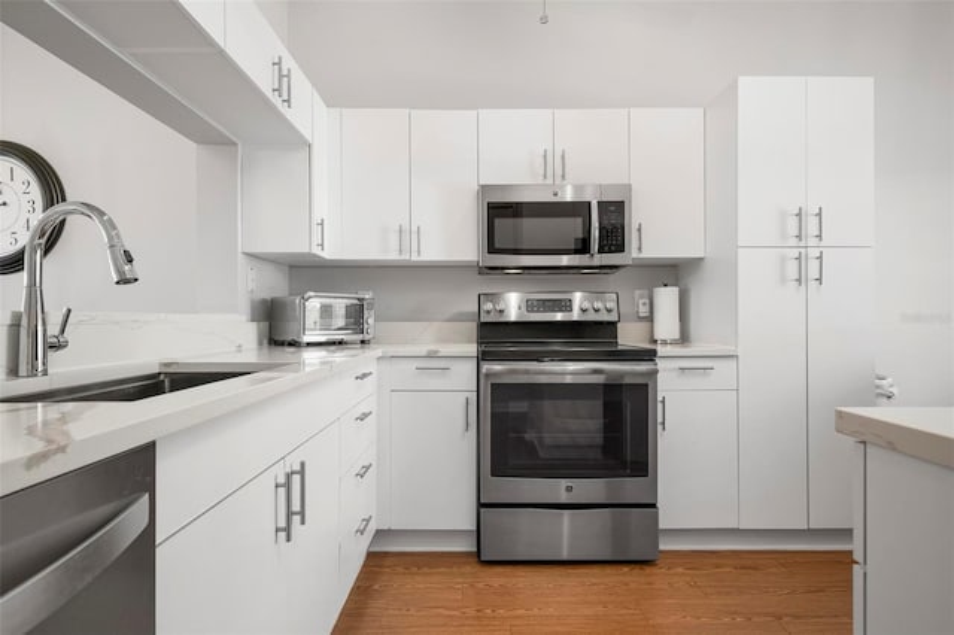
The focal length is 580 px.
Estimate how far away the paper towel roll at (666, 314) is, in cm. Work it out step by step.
Opposite edges: (666, 285), (666, 343)
True size ≈ 28.9 cm
Size in pixels = 343 - 285 = 58 px
Distance from the camera = focal length × true size / size in pixels = 580 × 28.9 / 58 = 289.0 cm
